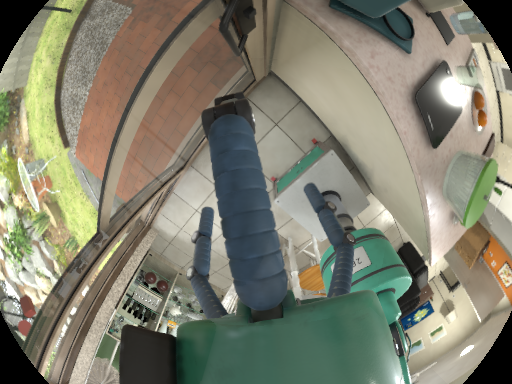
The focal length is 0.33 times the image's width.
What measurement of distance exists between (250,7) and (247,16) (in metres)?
0.018

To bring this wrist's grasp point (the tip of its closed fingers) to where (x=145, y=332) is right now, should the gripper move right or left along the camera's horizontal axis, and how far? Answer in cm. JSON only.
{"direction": "left", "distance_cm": 3.5}

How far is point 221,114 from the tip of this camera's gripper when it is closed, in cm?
12.2

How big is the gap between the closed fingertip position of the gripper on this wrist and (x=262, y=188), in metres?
0.128

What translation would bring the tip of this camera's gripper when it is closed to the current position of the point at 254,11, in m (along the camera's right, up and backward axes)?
(0.002, 0.264, 0.017)

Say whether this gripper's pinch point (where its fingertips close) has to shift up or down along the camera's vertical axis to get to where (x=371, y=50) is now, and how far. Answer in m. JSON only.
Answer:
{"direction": "up", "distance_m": 0.262}

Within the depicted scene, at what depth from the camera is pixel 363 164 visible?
0.883 meters

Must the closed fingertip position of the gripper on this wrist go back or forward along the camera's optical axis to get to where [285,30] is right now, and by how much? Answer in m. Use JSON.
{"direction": "forward", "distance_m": 0.133}

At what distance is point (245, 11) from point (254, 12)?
1.5cm

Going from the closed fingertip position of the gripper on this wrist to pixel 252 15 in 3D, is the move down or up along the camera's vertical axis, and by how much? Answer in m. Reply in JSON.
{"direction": "up", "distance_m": 0.264}

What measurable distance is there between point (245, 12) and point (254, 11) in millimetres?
15

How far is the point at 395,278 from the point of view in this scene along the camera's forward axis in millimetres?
348

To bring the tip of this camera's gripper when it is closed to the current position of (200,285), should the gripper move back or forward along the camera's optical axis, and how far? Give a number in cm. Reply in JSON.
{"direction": "back", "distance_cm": 5.6}

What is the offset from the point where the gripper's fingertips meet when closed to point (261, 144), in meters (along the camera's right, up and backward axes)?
(0.045, 0.328, -1.033)

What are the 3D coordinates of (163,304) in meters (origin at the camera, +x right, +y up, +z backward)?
(-1.140, -1.386, -1.557)

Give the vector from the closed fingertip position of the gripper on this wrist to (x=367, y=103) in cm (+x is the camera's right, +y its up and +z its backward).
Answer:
(29.2, 20.9, -15.6)

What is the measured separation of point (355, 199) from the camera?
102.4cm

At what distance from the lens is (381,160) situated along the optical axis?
1.782ft

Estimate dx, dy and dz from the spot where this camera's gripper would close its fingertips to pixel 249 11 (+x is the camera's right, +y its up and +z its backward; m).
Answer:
(-0.006, 0.261, 0.019)

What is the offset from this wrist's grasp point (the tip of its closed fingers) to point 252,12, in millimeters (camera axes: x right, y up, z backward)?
(-1, 261, 17)
